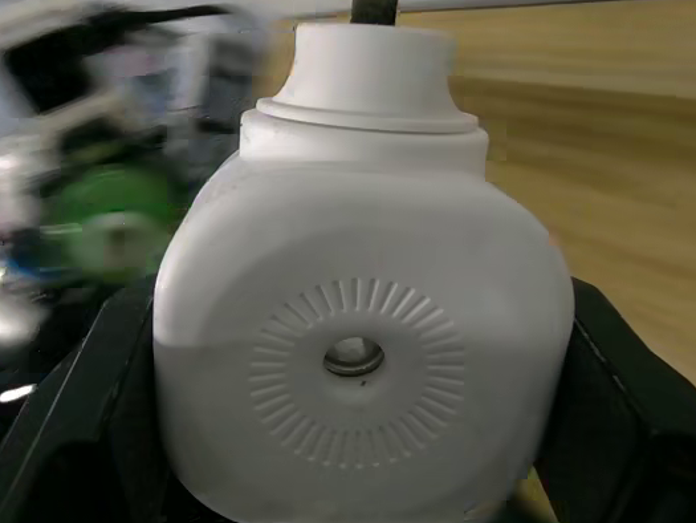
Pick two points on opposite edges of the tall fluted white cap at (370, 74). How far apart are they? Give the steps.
Actual size ≈ 1.3 cm
Edges: (366, 129), (374, 26)
Size in the image = sqrt((374 - 366)^2 + (129 - 26)^2) = 103 px
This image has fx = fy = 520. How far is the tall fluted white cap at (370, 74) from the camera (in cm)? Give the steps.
Distance from the camera = focal length * actual size / size in the image = 520 * 1.3 / 103 = 6.6 cm
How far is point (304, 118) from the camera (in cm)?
6.9
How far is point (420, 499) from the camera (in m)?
0.08
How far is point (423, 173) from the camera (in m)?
0.07
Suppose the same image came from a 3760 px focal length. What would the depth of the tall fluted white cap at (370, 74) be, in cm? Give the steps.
Distance from the camera = focal length * actual size / size in the image = 3760 * 1.3 / 103 = 47.5 cm
